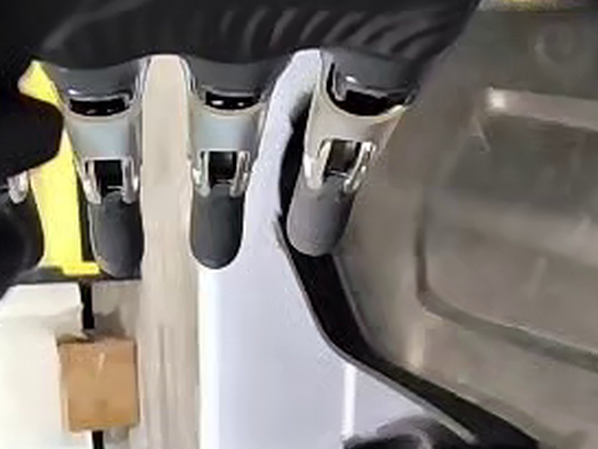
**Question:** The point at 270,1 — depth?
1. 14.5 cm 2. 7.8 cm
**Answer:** 2. 7.8 cm

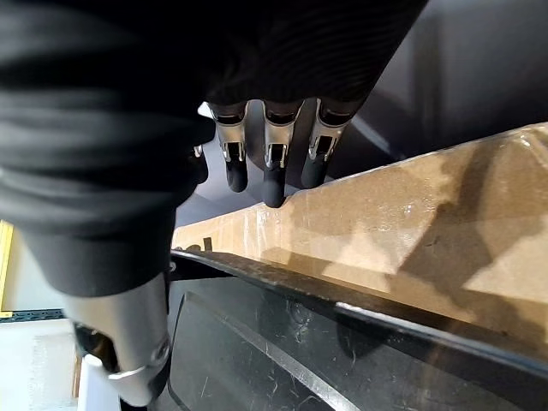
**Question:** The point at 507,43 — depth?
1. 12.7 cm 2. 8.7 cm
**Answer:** 2. 8.7 cm

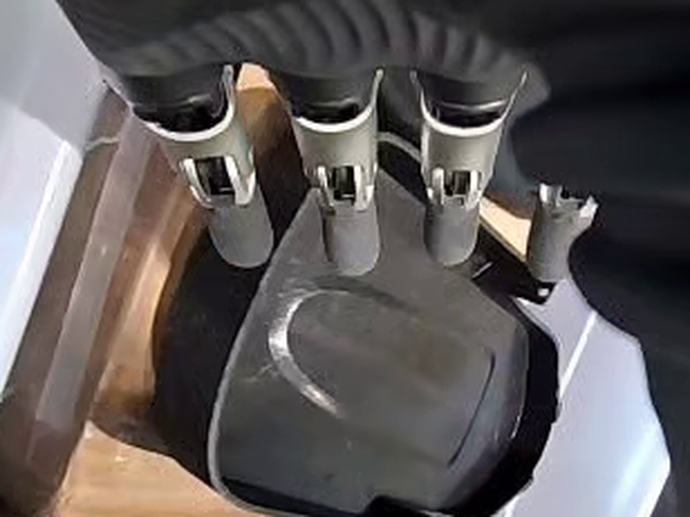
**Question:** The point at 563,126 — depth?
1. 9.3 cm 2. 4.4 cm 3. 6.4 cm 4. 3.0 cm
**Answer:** 3. 6.4 cm

